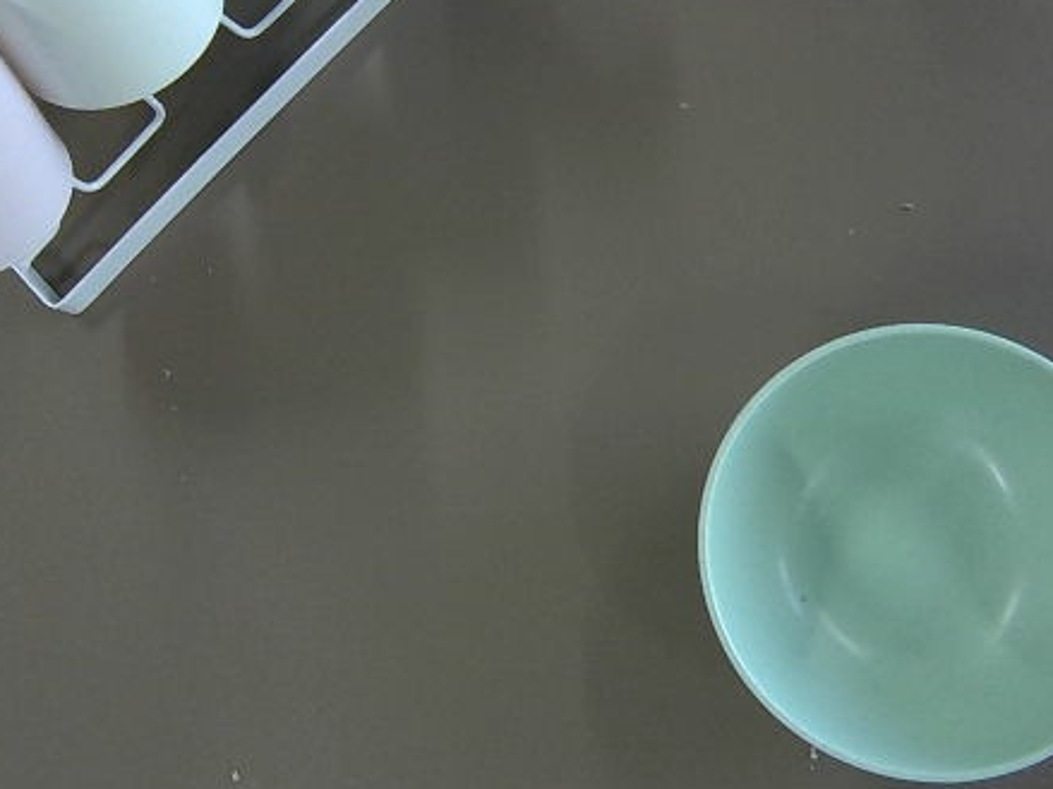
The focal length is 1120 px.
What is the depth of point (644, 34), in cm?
42.5
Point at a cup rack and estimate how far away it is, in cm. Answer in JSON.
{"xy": [272, 109], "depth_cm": 43.8}
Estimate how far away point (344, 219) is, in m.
0.431
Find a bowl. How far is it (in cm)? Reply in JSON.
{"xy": [931, 545], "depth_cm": 38.1}
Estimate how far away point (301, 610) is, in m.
0.411
